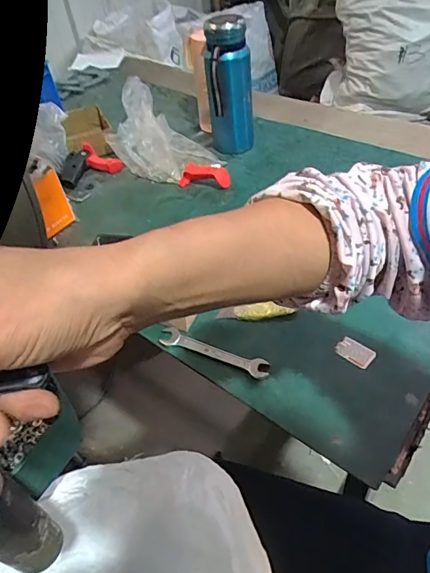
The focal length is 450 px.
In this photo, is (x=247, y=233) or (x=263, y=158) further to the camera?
(x=263, y=158)

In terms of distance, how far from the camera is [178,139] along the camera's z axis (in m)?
0.808

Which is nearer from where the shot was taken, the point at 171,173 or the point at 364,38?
the point at 171,173

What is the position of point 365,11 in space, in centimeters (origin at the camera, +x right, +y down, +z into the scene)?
(39.2, -71.8, 116.3)

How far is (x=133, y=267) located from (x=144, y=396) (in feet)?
3.592

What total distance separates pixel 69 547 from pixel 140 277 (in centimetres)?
43.6

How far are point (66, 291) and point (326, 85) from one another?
1.505m

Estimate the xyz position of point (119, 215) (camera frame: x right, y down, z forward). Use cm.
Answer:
(-14.8, -11.0, 69.3)

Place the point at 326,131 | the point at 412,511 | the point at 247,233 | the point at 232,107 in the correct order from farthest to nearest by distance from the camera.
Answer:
the point at 412,511, the point at 326,131, the point at 232,107, the point at 247,233

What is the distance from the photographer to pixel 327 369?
0.518 meters

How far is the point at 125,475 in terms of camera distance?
0.446 metres

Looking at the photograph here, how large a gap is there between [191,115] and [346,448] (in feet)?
2.244

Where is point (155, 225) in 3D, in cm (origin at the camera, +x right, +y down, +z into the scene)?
(-9.2, -9.5, 69.5)

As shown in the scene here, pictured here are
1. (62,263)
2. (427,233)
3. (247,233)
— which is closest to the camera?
(62,263)

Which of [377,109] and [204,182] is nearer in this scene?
[204,182]

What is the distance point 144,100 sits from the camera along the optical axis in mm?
746

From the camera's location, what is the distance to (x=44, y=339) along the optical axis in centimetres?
18.4

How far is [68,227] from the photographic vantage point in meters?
0.675

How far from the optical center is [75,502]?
0.456 meters

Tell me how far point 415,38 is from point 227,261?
1468 mm

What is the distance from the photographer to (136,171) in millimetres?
761

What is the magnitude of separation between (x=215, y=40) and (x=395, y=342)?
1.582 feet

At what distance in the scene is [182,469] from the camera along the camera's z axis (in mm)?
443
